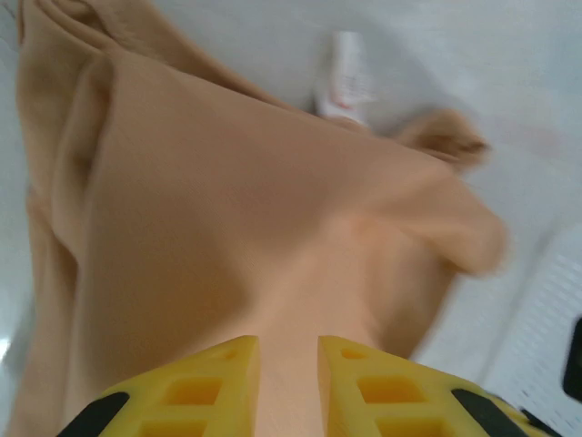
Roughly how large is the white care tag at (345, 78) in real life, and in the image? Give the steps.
Physical size ~ 3.2 cm
Opposite edges: (338, 116), (355, 33)
Size in the image = sqrt((355 - 338)**2 + (116 - 33)**2) = 85 px
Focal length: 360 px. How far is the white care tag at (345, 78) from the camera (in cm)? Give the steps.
Distance = focal length * physical size / size in the image = 360 * 3.2 / 85 = 13.6 cm
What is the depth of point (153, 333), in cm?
11.3
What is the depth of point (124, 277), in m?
0.106
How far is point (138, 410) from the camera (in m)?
0.058
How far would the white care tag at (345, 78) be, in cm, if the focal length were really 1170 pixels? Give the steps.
Distance = focal length * physical size / size in the image = 1170 * 3.2 / 85 = 44.0 cm
